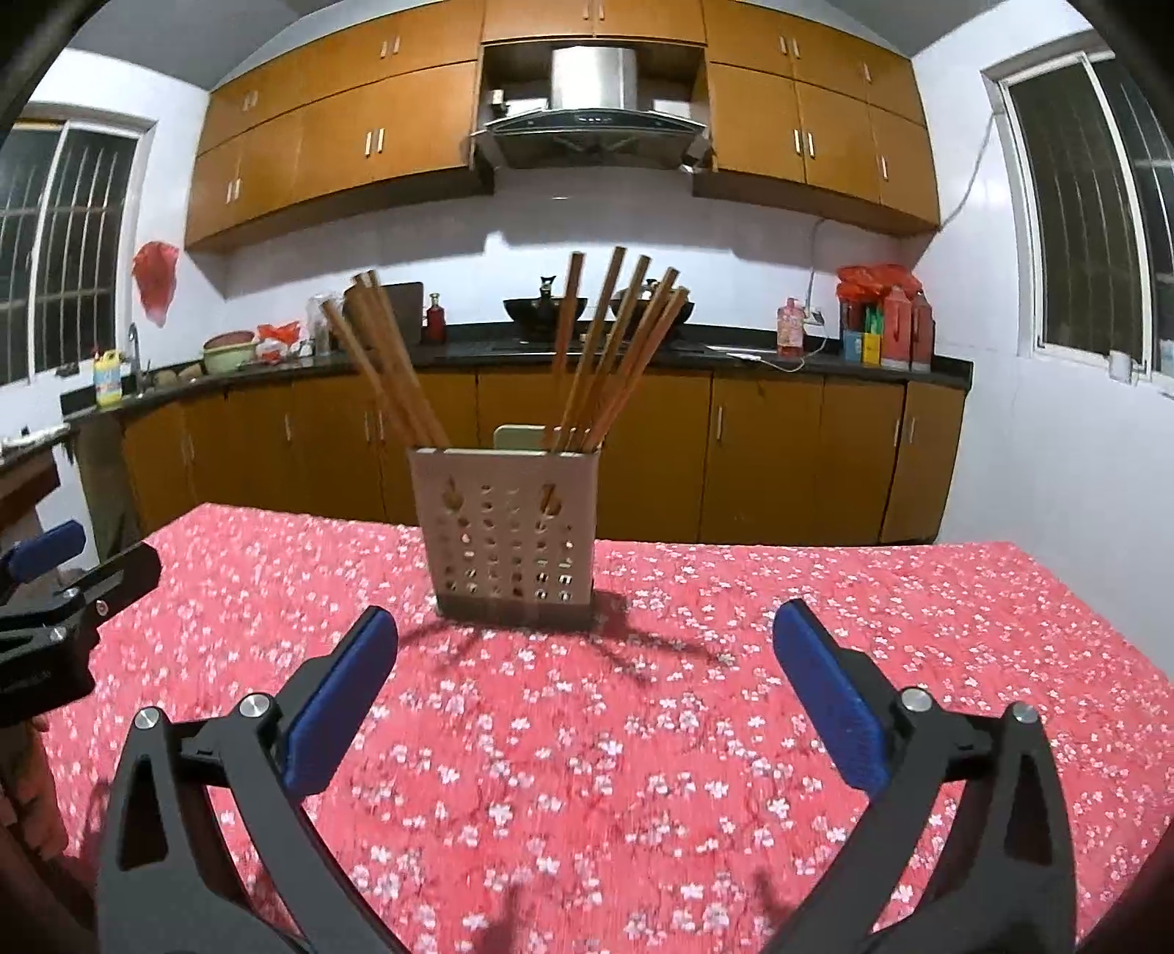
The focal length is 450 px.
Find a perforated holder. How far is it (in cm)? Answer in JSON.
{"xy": [507, 521], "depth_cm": 30.8}
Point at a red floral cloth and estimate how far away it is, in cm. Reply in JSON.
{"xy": [629, 787], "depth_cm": 20.0}
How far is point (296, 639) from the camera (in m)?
0.291
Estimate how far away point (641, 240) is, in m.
1.756
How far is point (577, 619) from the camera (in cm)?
33.7
